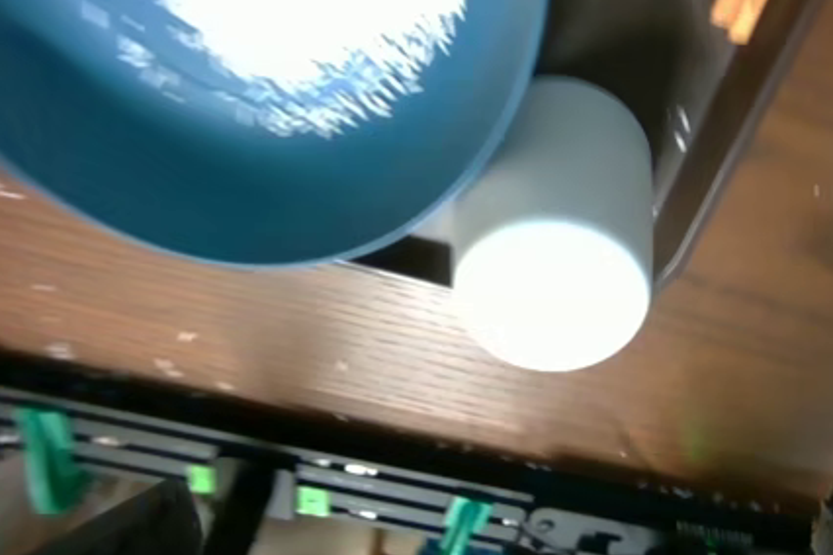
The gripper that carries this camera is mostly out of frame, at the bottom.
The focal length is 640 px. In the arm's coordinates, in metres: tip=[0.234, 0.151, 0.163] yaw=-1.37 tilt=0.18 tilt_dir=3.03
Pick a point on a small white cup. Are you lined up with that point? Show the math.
Small white cup: at (554, 213)
Going straight down, the gripper lands at: (520, 237)
Offset right in the image ≈ 0.008 m
Offset up in the image ≈ 0.006 m
Image right, in the arm's axes = (cos(yaw), sin(yaw)) = (cos(-1.37), sin(-1.37)) = (0.199, -0.980)
Image up, in the arm's axes = (-sin(yaw), cos(yaw)) = (0.980, 0.199)
Move = offset right × image right + offset up × image up = 0.008 × (0.199, -0.980) + 0.006 × (0.980, 0.199) = (0.007, -0.007) m
Target = tip + move = (0.234, 0.151) + (0.007, -0.007) = (0.241, 0.144) m
Length of the move = √(0.007² + (-0.007)²) = 0.010 m
Lined up (within 0.02 m)? 0.010 < 0.02, so yes
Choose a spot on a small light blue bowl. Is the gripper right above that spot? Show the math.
Small light blue bowl: at (241, 196)
Going straight down, the gripper lands at: (520, 237)
Offset right in the image ≈ -0.105 m
Offset up in the image ≈ -0.017 m (as if seen from straight overhead; perspective puts the point's pixel above the landing spot)
Image right, in the arm's axes = (cos(yaw), sin(yaw)) = (cos(-1.37), sin(-1.37)) = (0.199, -0.980)
Image up, in the arm's axes = (-sin(yaw), cos(yaw)) = (0.980, 0.199)
Move = offset right × image right + offset up × image up = -0.105 × (0.199, -0.980) + (-0.017) × (0.980, 0.199) = (-0.038, 0.100) m
Target = tip + move = (0.234, 0.151) + (-0.038, 0.100) = (0.196, 0.251) m
Length of the move = √((-0.038)² + 0.100²) = 0.107 m
Lined up (within 0.02 m)? 0.107 ≥ 0.02, so no
